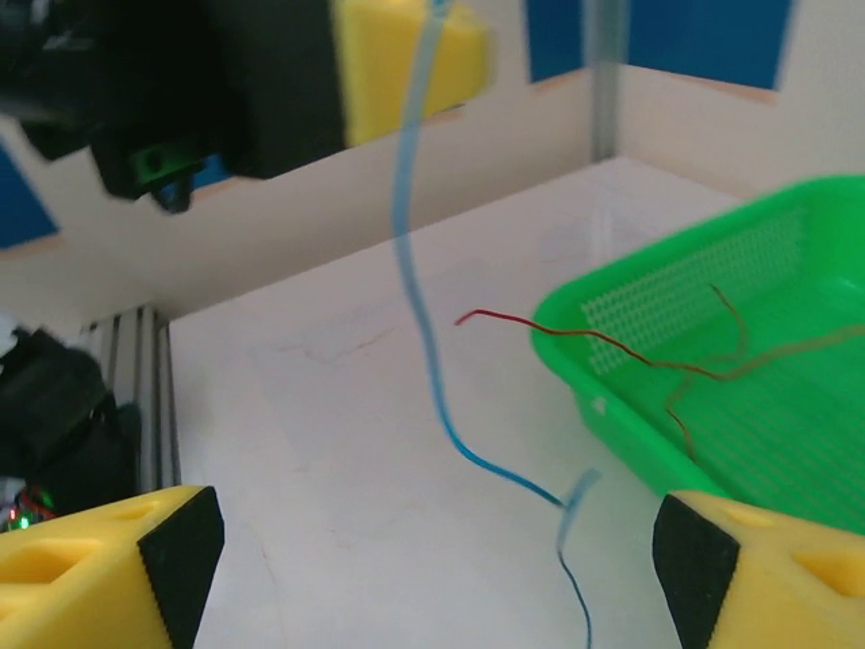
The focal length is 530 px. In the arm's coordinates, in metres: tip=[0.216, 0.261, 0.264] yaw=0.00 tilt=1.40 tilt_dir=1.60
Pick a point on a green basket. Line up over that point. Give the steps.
Green basket: at (779, 431)
Going straight down, the gripper lands: below the image
Error right in the image ≈ 0.210 m
Error up in the image ≈ 0.206 m
Image right, in the arm's axes = (cos(yaw), sin(yaw)) = (cos(0.00), sin(0.00)) = (1.000, 0.000)
Image up, in the arm's axes = (-sin(yaw), cos(yaw)) = (0.000, 1.000)
Move = error right × image right + error up × image up = 0.210 × (1.000, 0.000) + 0.206 × (0.000, 1.000) = (0.210, 0.206) m
Goal = tip + move = (0.216, 0.261) + (0.210, 0.206) = (0.426, 0.467) m
Distance to move = √(0.210² + 0.206²) = 0.294 m
Lined up before moving (within 0.02 m)? 0.294 ≥ 0.02, so no
